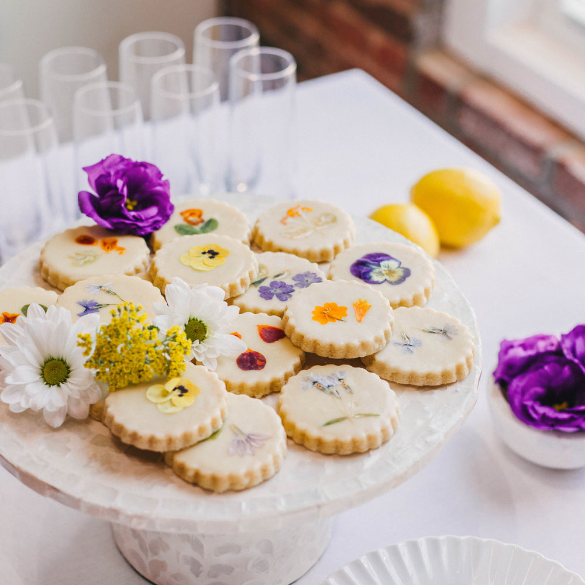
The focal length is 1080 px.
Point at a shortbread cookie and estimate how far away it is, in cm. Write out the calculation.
Pixel: (168, 410)
Edges: (103, 423), (226, 398)
Size in the image = sqrt((226 - 103)^2 + (423 - 398)^2) = 126 px
True size ≈ 7.0 cm
Distance from the camera = focal length * true size / size in the image = 1080 * 7.0 / 126 = 60.0 cm
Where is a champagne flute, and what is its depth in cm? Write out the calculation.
Pixel: (186, 127)
Edges: (181, 65), (191, 192)
Size in the image = sqrt((191 - 181)^2 + (192 - 65)^2) = 127 px
True size ≈ 10.9 cm
Distance from the camera = focal length * true size / size in the image = 1080 * 10.9 / 127 = 92.7 cm
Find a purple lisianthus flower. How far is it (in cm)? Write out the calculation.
Pixel: (126, 196)
Edges: (88, 180), (172, 212)
Size in the image = sqrt((172 - 88)^2 + (212 - 180)^2) = 90 px
True size ≈ 6.0 cm
Distance from the camera = focal length * true size / size in the image = 1080 * 6.0 / 90 = 72.0 cm
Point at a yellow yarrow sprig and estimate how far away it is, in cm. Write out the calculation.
Pixel: (134, 349)
Edges: (78, 344), (189, 350)
Size in the image = sqrt((189 - 78)^2 + (350 - 344)^2) = 111 px
True size ≈ 6.2 cm
Distance from the camera = focal length * true size / size in the image = 1080 * 6.2 / 111 = 60.3 cm
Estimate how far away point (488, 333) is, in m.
0.852
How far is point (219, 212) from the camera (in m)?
0.748
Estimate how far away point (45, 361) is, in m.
0.618
